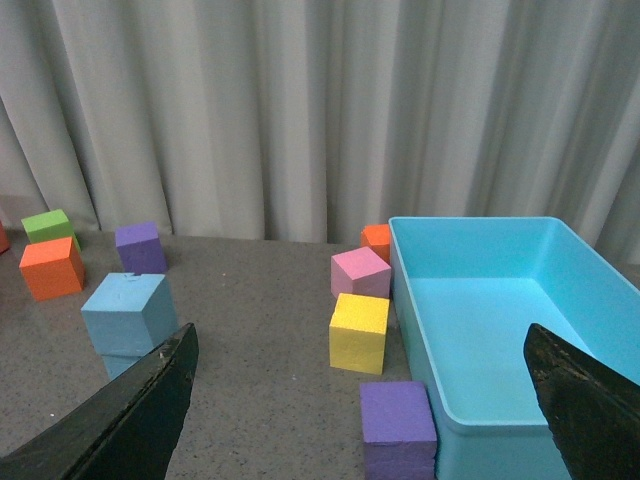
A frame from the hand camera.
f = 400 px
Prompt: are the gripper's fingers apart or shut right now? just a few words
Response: open, fingers wide apart

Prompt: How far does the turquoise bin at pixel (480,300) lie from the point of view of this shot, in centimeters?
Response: 55.8

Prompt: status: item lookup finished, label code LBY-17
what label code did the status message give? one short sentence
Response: the label code is LBY-17.

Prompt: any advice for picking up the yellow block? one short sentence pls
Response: grip it gently by two opposite sides and lift straight up so it doesn't knock the pink block behind it.

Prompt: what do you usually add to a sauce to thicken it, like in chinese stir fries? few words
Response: cornstarch mixed with water

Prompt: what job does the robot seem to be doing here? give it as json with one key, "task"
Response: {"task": "probably putting the coloured blocks into the container"}

